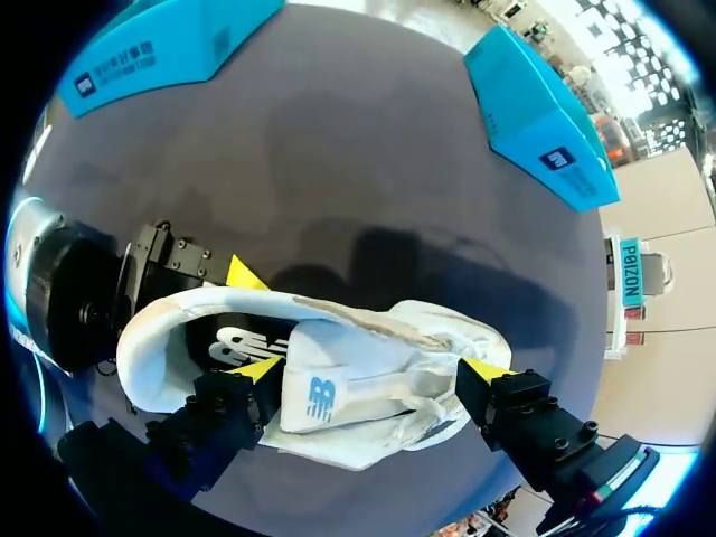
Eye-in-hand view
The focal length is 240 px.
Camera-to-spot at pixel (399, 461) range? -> ~7.9 in
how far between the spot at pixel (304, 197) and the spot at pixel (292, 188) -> ~0.6 in
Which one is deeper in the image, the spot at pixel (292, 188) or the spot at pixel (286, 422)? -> the spot at pixel (292, 188)
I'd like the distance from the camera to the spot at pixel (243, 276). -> ~5.3 in
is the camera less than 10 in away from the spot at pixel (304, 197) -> yes
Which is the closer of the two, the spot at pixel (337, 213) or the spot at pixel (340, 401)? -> the spot at pixel (340, 401)
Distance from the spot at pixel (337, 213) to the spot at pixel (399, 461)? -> ~10.6 in
